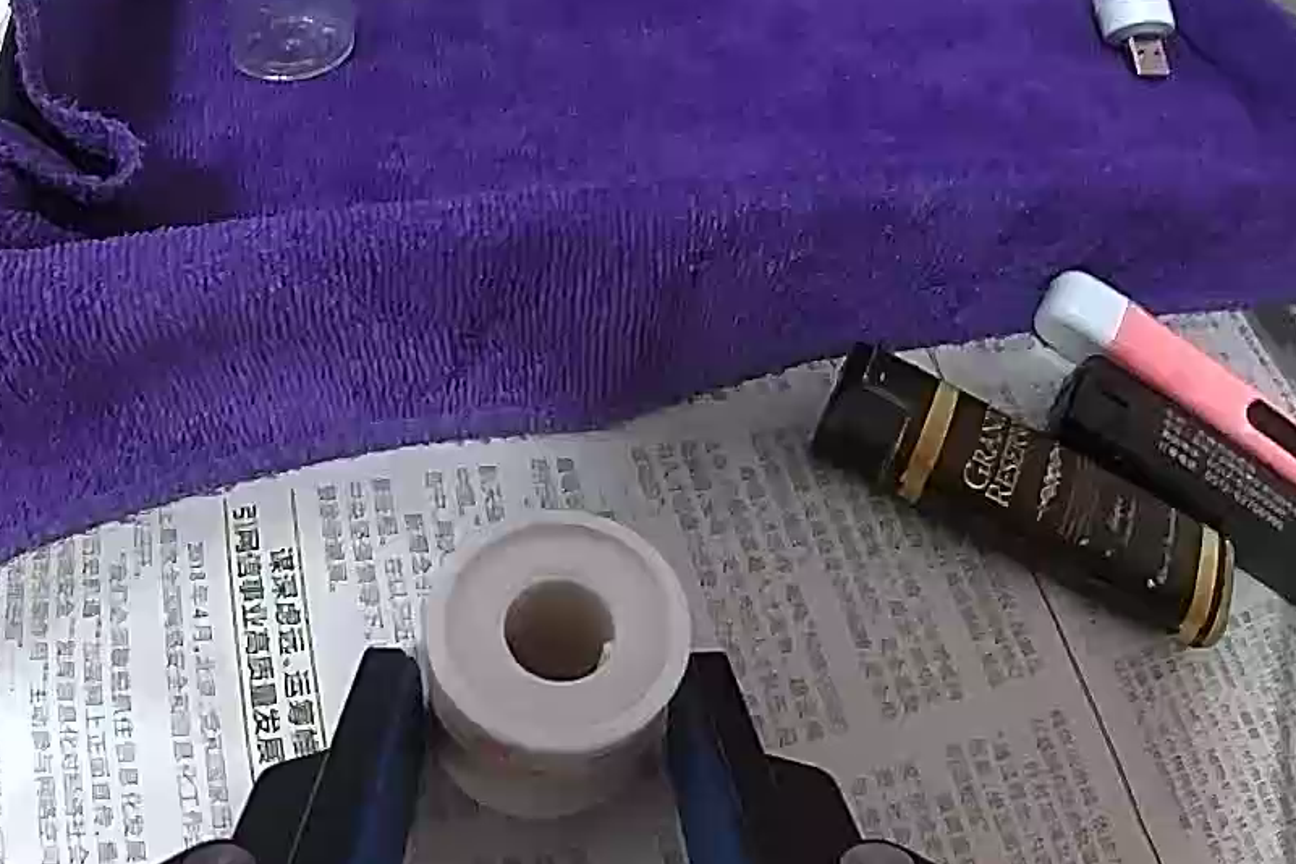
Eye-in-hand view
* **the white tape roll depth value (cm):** 11.3
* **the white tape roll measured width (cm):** 2.8
